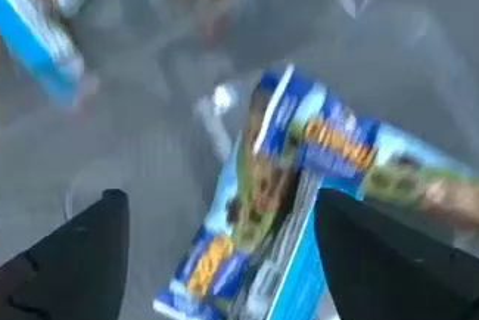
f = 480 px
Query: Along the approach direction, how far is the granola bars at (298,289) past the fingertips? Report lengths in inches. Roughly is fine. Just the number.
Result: 3
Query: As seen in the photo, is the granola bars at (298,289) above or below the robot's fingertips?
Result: Below.
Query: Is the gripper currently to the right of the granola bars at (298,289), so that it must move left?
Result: No.
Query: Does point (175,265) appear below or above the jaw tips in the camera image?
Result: Below.
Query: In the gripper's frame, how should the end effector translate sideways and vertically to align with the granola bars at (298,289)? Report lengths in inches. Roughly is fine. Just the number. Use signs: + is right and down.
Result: [2, 4]
